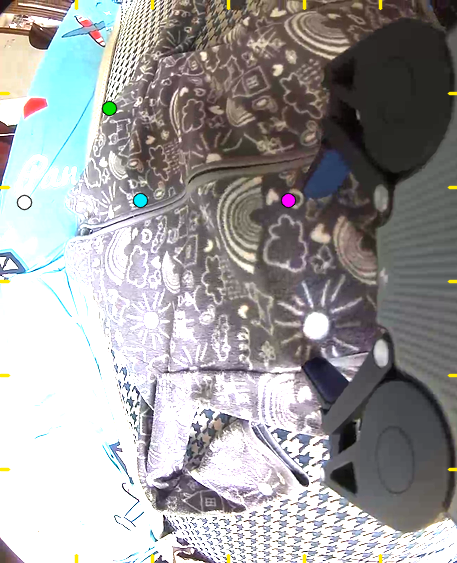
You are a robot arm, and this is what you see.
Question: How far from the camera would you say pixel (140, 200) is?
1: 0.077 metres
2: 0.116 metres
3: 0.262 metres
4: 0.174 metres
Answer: 3

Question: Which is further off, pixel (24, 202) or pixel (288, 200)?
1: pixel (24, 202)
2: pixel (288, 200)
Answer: 1

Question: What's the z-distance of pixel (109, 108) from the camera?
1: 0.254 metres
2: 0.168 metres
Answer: 1

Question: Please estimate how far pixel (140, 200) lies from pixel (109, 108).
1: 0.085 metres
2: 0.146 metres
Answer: 2

